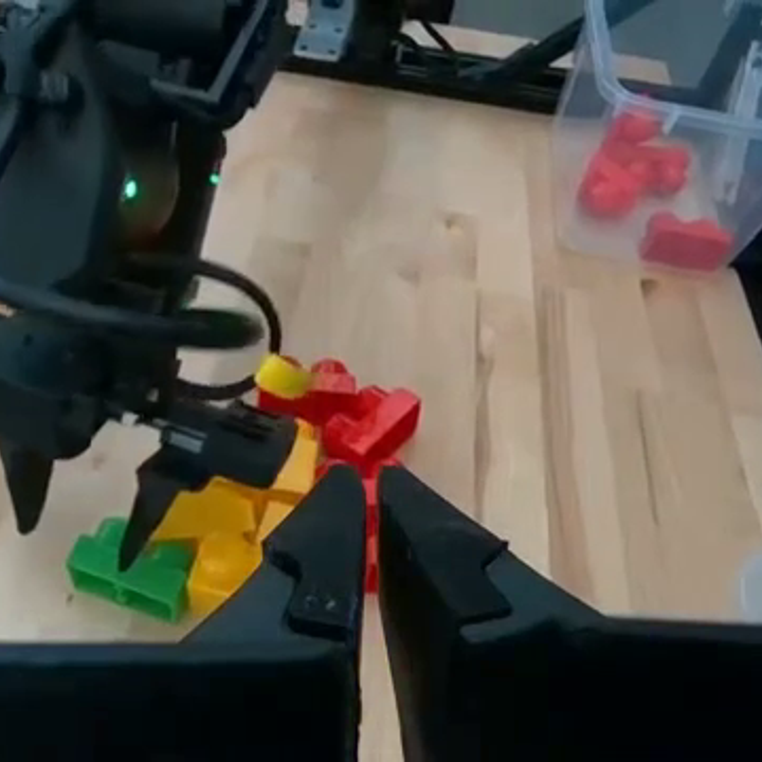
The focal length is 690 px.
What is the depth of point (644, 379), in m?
0.516
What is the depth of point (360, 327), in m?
0.528
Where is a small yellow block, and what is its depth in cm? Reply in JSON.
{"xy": [227, 561], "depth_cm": 35.0}
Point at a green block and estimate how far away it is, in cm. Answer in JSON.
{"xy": [147, 589], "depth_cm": 35.8}
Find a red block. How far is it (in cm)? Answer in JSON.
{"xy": [684, 244], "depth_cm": 57.6}
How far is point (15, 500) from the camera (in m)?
0.339
